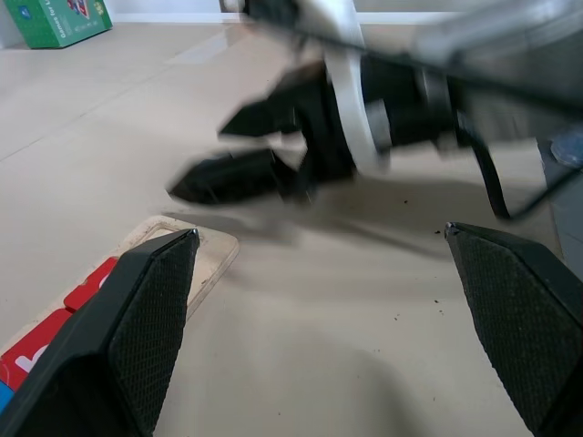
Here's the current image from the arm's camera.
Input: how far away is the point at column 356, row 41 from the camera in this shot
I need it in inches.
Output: around 5.1 inches
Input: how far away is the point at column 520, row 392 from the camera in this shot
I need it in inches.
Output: around 2.8 inches
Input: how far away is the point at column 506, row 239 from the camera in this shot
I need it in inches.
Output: around 3.1 inches
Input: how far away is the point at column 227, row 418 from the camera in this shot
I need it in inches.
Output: around 4.8 inches
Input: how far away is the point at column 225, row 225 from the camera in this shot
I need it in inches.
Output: around 8.0 inches
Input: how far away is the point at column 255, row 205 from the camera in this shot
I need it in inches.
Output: around 8.4 inches
